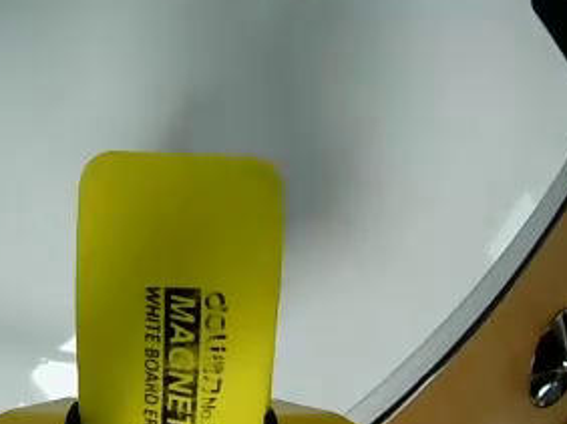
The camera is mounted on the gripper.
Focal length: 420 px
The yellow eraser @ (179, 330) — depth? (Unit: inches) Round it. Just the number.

3

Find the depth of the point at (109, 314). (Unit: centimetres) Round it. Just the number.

8

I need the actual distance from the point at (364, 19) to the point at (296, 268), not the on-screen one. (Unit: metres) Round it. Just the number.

0.14

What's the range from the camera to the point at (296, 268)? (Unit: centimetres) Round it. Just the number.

21

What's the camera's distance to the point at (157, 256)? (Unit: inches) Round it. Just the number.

3

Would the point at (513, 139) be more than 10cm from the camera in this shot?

Yes.

